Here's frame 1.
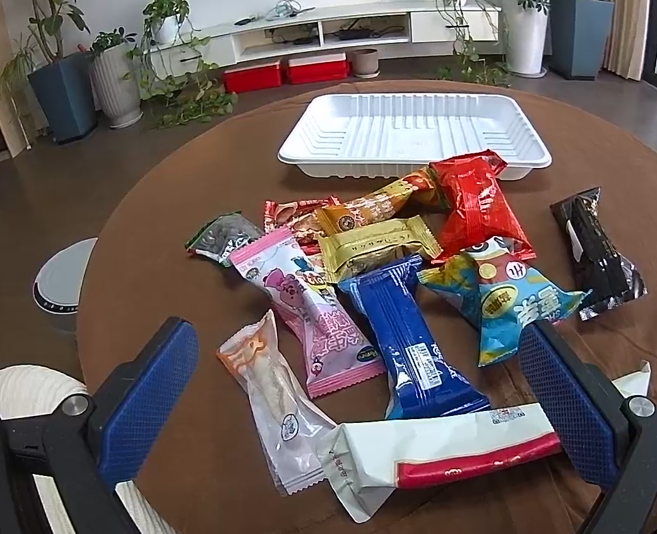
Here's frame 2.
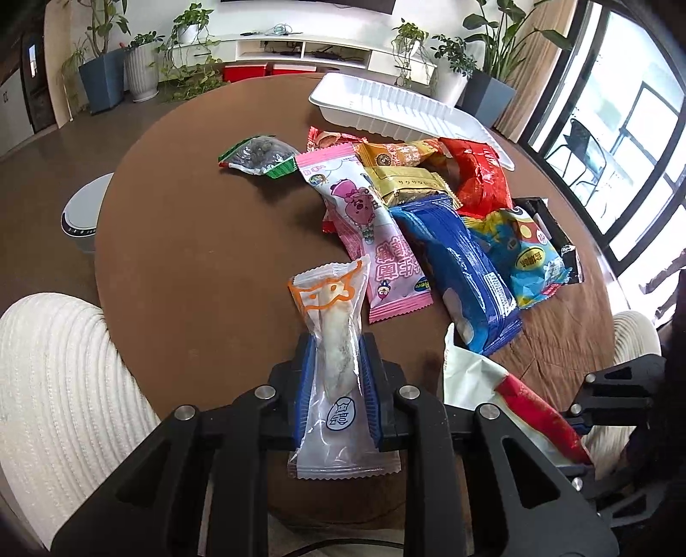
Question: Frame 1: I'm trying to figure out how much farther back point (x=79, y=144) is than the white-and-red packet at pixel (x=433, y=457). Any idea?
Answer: around 1.8 m

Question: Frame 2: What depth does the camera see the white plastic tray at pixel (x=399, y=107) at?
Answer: around 0.3 m

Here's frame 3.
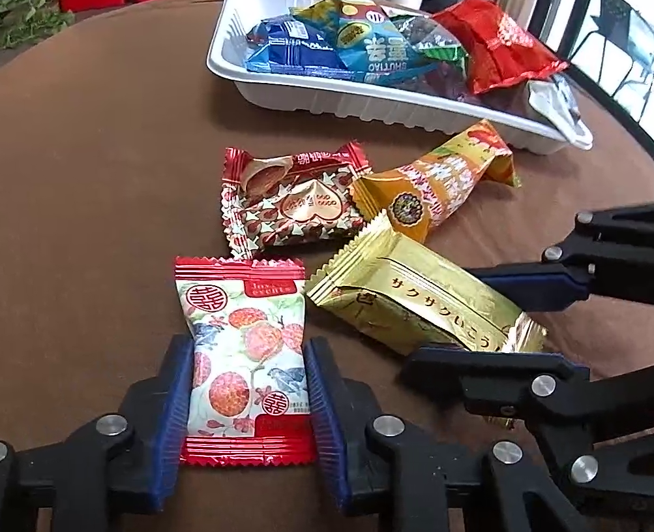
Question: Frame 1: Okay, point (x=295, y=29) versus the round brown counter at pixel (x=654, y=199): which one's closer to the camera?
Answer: the round brown counter at pixel (x=654, y=199)

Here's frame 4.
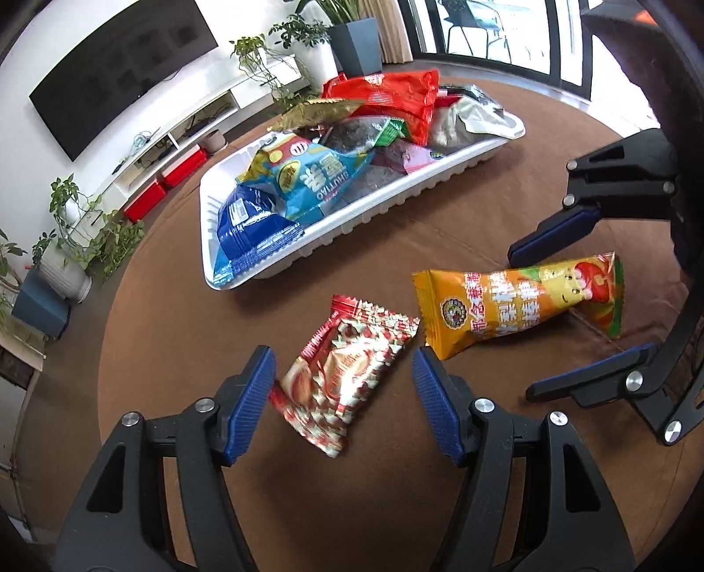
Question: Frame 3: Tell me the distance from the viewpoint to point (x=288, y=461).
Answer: around 0.1 m

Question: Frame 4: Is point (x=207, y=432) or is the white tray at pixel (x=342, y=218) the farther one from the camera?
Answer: the white tray at pixel (x=342, y=218)

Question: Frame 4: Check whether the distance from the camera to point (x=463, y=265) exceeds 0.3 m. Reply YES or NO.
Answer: NO

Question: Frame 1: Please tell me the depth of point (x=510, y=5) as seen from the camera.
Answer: around 1.6 m

